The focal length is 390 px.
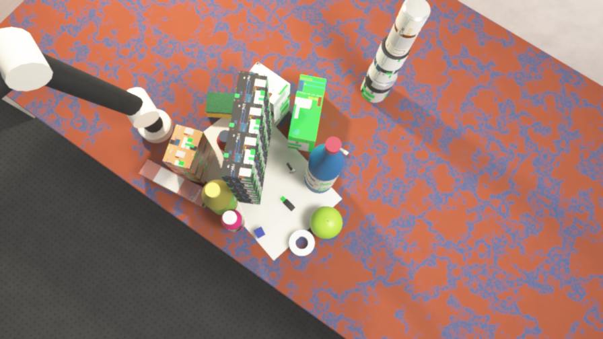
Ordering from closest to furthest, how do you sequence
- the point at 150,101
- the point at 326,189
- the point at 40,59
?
1. the point at 40,59
2. the point at 150,101
3. the point at 326,189

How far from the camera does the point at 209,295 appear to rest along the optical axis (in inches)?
64.92

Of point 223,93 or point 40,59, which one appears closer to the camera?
point 40,59

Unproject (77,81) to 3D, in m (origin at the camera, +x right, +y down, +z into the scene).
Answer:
(-0.390, -0.154, 0.677)

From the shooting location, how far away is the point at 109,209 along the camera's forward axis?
5.631 feet

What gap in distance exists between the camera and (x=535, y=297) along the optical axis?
967 mm

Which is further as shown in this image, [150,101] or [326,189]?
[326,189]

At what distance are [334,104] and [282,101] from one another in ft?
0.606

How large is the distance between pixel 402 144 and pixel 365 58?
271 millimetres

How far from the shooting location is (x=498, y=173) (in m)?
1.041

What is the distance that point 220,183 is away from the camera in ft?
2.820

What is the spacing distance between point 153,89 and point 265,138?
39.0 cm

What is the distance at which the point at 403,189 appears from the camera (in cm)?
101.8

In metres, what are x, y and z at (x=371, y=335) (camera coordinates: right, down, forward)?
(0.166, 0.396, 0.928)

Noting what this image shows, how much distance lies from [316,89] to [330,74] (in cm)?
14.3

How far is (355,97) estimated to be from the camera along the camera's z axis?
3.527 feet

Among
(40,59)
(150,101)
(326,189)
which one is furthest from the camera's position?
(326,189)

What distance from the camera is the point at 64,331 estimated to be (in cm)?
159.0

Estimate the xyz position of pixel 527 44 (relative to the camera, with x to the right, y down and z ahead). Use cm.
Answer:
(66.6, -36.9, 114.2)

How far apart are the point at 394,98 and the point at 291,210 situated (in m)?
0.424

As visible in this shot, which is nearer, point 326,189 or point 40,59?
point 40,59

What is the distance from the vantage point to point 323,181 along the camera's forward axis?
2.842 ft

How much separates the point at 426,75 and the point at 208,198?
69.6 centimetres
